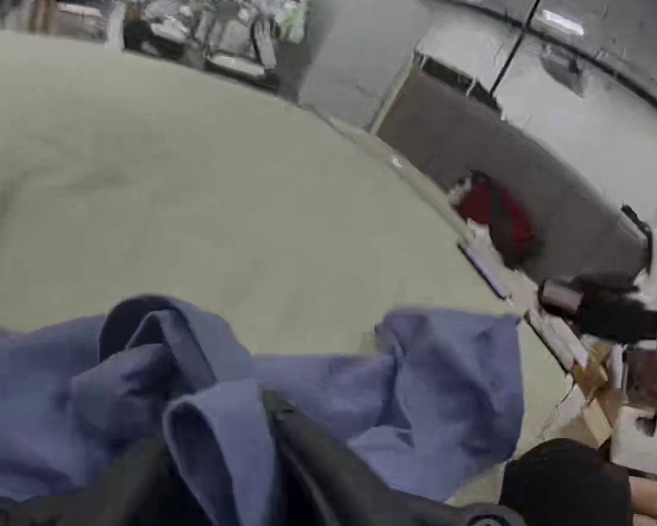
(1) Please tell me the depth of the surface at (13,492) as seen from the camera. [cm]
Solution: Roughly 6.3 cm.
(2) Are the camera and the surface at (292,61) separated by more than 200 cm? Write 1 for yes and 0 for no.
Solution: 1
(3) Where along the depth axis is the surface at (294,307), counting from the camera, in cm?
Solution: Roughly 27.3 cm.
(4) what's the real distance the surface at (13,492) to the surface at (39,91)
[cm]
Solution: Roughly 50.4 cm.
